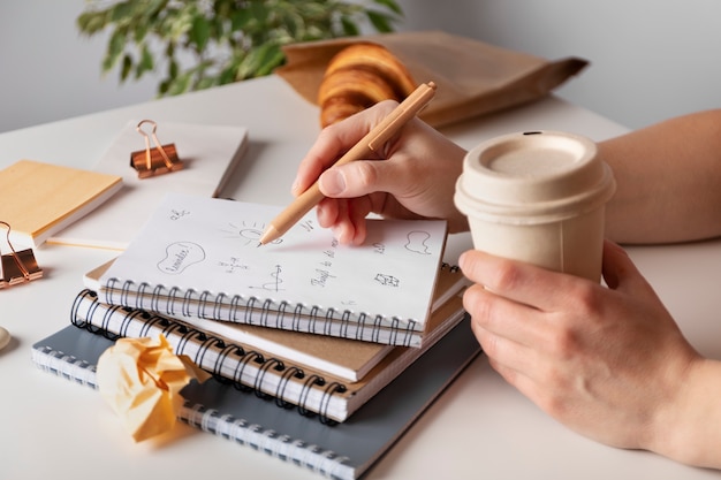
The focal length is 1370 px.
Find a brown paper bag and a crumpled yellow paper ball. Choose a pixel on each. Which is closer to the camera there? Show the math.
Brown paper bag: pixel (444, 66), depth ≈ 122.8 cm
Crumpled yellow paper ball: pixel (145, 383), depth ≈ 77.4 cm
Compare the depths: 77.4 < 122.8
Closer: crumpled yellow paper ball
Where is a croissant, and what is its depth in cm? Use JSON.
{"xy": [361, 81], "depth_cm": 113.9}
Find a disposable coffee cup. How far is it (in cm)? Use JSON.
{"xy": [538, 199], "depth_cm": 70.5}
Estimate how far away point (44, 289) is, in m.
0.922
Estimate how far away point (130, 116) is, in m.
1.214
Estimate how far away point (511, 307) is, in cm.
75.4
